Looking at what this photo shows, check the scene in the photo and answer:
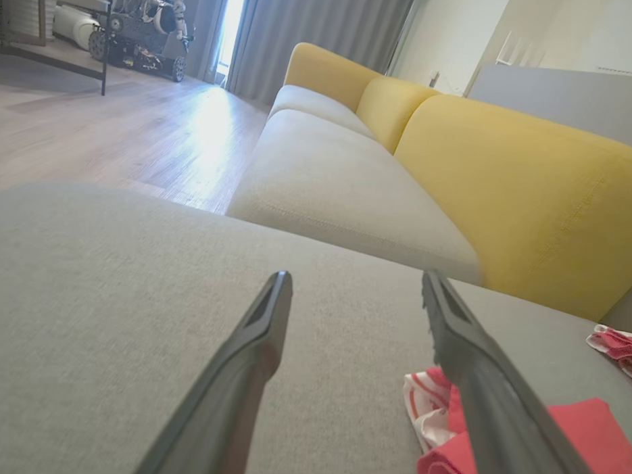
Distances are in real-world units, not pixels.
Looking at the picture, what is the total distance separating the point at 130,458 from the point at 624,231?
2.774ft

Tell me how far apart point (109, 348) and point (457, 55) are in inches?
90.46

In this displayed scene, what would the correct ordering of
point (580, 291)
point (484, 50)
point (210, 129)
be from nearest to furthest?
point (580, 291) < point (484, 50) < point (210, 129)

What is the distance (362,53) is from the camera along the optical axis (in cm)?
339.7

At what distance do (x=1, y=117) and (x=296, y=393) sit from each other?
1.667 meters

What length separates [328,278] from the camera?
36.7 cm

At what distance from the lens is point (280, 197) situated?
0.632 metres

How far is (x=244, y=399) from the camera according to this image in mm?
70

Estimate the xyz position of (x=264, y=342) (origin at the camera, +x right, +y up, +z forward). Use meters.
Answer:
(-0.012, -0.026, 0.082)

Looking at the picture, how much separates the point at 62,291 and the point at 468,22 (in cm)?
240.0

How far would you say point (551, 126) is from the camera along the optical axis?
770 millimetres

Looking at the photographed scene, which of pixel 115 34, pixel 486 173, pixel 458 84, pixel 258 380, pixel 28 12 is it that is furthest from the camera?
pixel 115 34

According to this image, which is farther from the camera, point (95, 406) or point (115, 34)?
point (115, 34)

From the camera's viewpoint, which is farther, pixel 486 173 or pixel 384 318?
pixel 486 173

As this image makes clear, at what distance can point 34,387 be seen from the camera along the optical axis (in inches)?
7.46

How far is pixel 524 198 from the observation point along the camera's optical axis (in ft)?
2.326

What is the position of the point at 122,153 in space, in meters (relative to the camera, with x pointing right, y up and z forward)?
(-0.754, 0.325, 1.387)

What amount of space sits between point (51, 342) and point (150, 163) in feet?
4.358

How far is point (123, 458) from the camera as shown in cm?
17.0

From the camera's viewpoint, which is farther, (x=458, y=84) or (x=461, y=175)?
(x=458, y=84)

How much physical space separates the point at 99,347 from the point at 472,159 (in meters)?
1.002

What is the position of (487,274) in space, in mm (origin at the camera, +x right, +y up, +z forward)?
(413, -89, 755)

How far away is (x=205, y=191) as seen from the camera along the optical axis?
1341 millimetres
